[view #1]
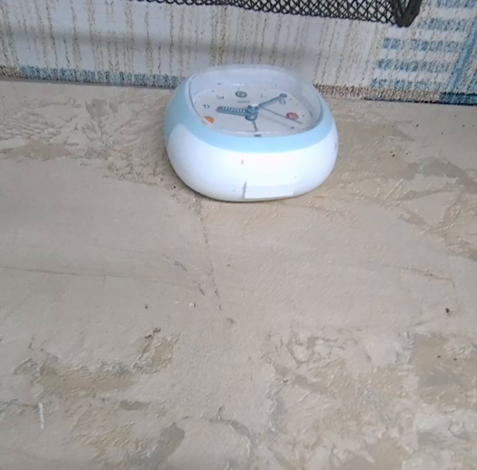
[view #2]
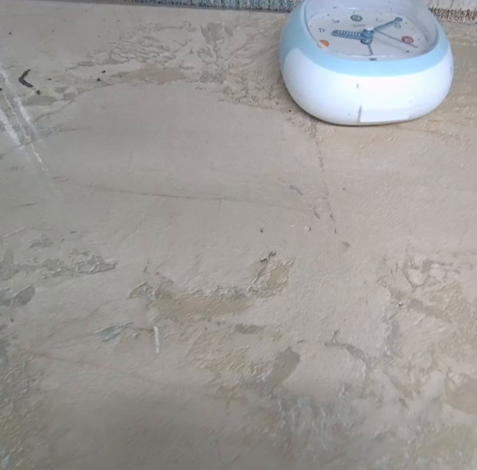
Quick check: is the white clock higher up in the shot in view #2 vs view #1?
yes
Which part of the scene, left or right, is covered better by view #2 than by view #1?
left
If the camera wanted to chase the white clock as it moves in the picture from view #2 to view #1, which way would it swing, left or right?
left
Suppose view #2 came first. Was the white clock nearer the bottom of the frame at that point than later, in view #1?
no
